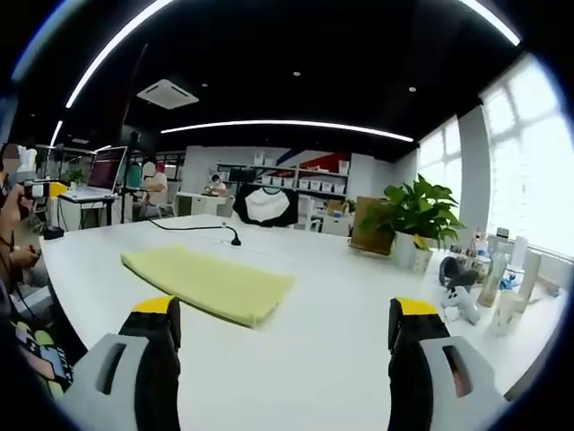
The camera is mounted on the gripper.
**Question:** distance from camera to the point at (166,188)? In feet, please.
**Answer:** 7.4

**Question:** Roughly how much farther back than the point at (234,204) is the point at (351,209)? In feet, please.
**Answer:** 6.0

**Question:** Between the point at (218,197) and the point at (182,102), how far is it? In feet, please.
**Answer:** 7.4

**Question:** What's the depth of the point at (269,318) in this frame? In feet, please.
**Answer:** 0.9

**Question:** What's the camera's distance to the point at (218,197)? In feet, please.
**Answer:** 13.6

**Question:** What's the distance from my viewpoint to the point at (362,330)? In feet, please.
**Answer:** 0.8

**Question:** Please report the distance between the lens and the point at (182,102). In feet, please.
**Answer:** 8.9

